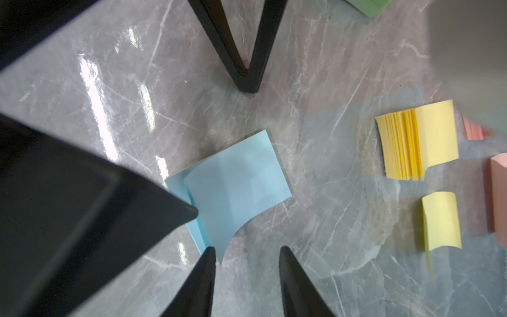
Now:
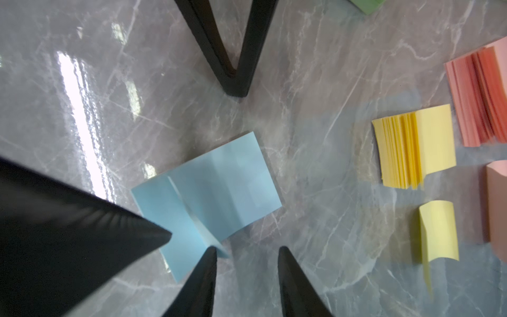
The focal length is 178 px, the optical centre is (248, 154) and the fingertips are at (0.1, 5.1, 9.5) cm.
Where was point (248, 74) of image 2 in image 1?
[258, 72]
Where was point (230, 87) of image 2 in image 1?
[243, 85]
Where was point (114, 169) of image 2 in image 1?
[146, 164]
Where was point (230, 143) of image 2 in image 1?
[244, 141]
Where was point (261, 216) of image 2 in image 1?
[272, 205]
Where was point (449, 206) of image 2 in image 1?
[451, 197]
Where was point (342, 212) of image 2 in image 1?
[347, 202]
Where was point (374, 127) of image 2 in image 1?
[377, 123]
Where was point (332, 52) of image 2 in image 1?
[336, 55]
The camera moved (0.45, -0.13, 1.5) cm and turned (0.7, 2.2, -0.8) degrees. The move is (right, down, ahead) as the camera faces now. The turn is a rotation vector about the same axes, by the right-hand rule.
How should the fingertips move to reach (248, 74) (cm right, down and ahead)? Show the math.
Match in image 1: (258, 72)
Lens distortion: small
Corrected for the turn = (258, 72) rotated by (-0.7, -2.2, 0.8) degrees = (252, 75)
Disparity in x = 252 - 248 = 4 px, too small to triangulate
Depth ≈ 10.0 cm
Right of the camera ≈ 0.0 cm
Down from the camera ≈ -4.2 cm
Offset = (right, down, depth) - fingertips = (0.0, -4.2, 10.0) - (0.1, 5.1, 9.5) = (-0.1, -9.3, 0.5) cm
Between the fingers? no
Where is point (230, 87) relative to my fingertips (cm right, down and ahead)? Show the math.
Match in image 1: (243, 85)
Lens distortion: small
Corrected for the turn = (243, 85) rotated by (-0.7, -2.2, 0.8) degrees = (237, 87)
Disparity in x = 237 - 230 = 7 px, too small to triangulate
Depth ≈ 11.1 cm
Right of the camera ≈ -1.1 cm
Down from the camera ≈ -3.9 cm
Offset = (right, down, depth) - fingertips = (-1.1, -3.9, 11.1) - (0.1, 5.1, 9.5) = (-1.2, -9.0, 1.6) cm
Between the fingers? no
